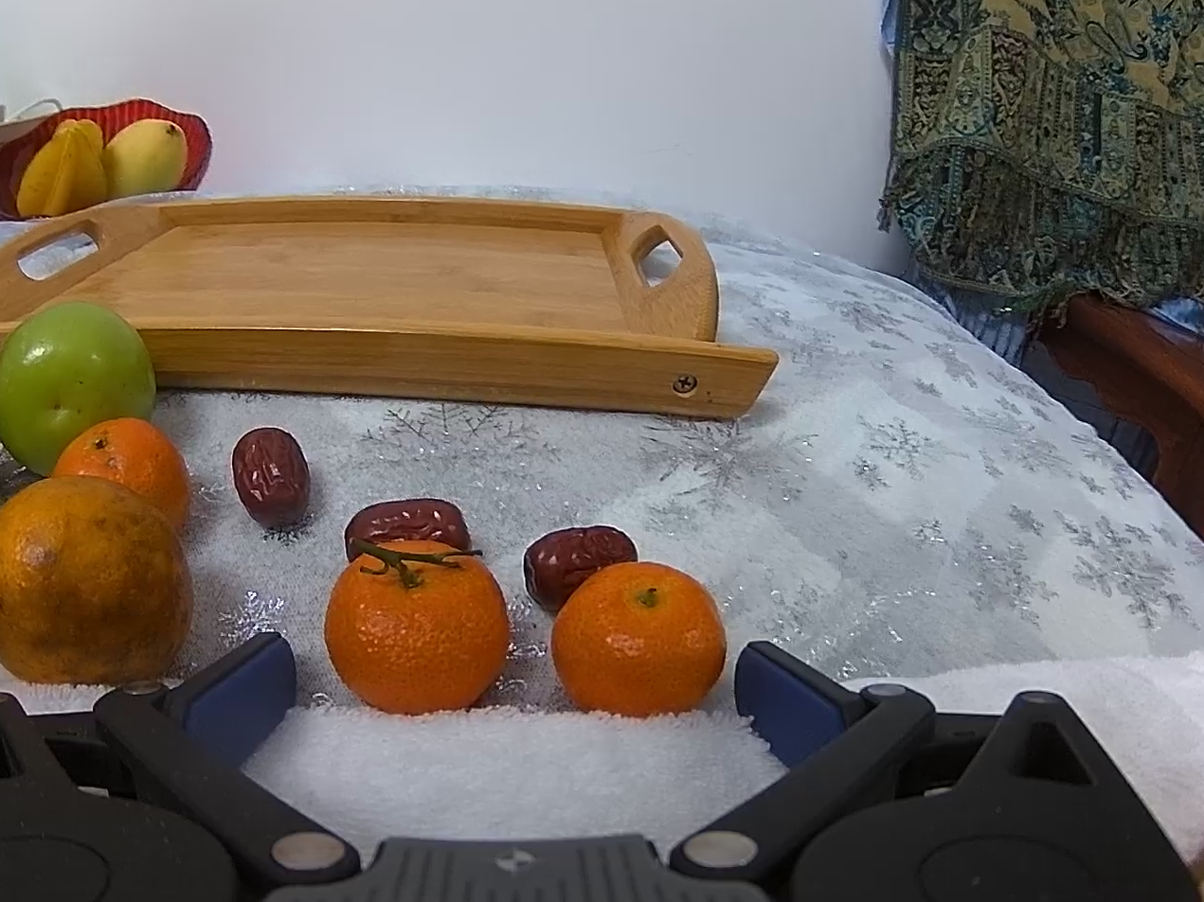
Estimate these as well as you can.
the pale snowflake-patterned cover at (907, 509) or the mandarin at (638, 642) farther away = the pale snowflake-patterned cover
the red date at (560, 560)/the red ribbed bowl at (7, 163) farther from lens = the red ribbed bowl
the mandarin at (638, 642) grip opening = 1.4in
